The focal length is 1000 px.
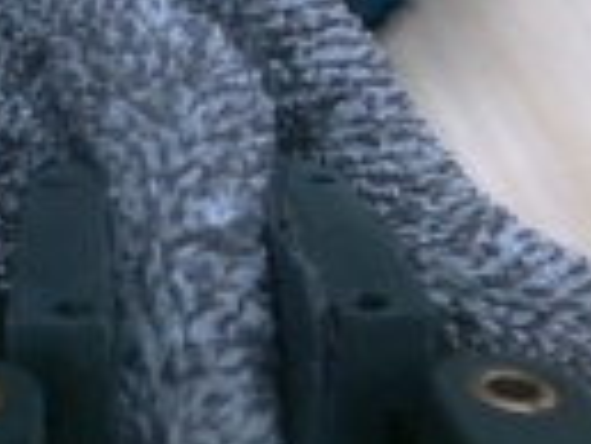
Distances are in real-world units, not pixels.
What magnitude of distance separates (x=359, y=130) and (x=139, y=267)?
0.025m

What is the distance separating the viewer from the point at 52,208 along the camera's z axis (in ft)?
0.258

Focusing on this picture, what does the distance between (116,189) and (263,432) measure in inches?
0.90

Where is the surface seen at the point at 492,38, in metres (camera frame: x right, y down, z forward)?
(0.033, -0.032, 0.184)

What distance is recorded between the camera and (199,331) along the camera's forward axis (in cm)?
7.6

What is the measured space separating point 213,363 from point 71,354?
0.014 meters

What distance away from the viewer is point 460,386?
68 mm

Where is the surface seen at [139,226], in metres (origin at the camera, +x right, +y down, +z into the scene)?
(-0.013, 0.000, 0.080)

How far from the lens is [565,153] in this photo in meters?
0.178

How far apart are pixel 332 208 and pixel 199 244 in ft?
0.038

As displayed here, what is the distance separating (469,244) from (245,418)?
2.8 cm

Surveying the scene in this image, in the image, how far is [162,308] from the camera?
0.077m

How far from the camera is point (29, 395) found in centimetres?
6.2

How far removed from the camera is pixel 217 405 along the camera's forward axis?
0.244ft

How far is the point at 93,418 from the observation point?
0.066 meters

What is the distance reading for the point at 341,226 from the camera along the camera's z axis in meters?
0.080

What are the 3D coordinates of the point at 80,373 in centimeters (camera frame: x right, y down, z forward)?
(-1.4, 1.0, 6.5)
